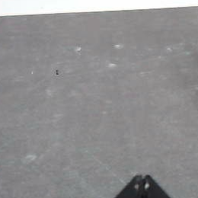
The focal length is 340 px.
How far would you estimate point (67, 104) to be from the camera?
1.355 feet

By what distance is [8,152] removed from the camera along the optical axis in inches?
13.59

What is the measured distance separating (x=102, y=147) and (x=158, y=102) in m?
0.10

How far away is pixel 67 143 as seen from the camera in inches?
13.76

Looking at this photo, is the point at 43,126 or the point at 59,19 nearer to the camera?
the point at 43,126

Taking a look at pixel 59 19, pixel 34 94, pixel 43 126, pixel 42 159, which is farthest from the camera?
pixel 59 19

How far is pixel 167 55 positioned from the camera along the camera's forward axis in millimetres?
512

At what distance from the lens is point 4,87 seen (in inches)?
18.15

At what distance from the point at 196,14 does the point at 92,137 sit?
16.80 inches

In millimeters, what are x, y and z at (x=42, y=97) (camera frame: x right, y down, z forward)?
(-68, -2, 433)

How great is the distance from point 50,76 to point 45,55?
7.0cm

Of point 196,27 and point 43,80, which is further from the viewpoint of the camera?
point 196,27

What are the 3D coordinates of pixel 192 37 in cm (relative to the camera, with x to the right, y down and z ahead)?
(15.5, -10.3, 56.8)

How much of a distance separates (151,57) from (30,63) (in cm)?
17.6

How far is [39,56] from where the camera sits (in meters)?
0.54

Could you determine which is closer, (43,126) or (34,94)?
(43,126)

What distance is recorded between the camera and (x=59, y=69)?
0.50m

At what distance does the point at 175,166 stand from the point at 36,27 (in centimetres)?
43.6

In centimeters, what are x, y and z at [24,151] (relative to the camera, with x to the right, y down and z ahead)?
(-7.1, 5.2, 34.4)

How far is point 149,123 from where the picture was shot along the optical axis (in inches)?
14.48

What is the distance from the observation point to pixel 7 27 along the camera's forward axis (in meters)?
0.66

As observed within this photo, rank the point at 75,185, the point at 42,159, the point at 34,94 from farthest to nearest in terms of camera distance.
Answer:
1. the point at 34,94
2. the point at 42,159
3. the point at 75,185
